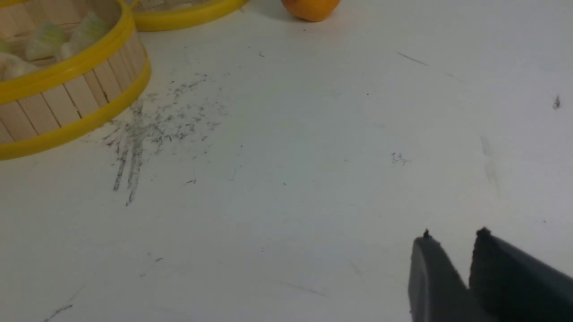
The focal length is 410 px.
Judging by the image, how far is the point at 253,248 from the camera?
0.842 ft

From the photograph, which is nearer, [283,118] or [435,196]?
[435,196]

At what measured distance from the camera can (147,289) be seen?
0.246 meters

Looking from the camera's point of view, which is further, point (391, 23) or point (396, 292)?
point (391, 23)

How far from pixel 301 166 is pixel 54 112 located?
0.219 meters

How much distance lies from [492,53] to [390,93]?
108 millimetres

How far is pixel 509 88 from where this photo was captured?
334 mm

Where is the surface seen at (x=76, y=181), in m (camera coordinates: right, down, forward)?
(-0.176, 0.010, 0.329)

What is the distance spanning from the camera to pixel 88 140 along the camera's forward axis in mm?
369

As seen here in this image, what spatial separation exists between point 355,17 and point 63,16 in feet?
1.124

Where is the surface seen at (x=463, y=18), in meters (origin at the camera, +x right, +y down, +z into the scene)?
(0.177, -0.158, 0.429)

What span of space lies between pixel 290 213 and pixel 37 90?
0.234 meters

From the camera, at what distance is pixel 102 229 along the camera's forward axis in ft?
0.942

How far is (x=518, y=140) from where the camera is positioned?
292mm

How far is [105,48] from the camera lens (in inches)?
14.20

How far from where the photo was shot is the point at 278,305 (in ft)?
0.743

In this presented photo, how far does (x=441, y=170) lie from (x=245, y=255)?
145 millimetres

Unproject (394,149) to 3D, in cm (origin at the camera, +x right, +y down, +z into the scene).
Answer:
(7.4, -1.5, 30.3)

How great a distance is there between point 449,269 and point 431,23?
1.303 feet

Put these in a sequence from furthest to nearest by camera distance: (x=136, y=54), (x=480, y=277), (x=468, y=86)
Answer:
1. (x=136, y=54)
2. (x=468, y=86)
3. (x=480, y=277)

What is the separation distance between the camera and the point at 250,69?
0.418 m

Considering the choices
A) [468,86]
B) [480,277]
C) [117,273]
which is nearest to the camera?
[480,277]

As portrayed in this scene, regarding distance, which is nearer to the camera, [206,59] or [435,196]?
[435,196]
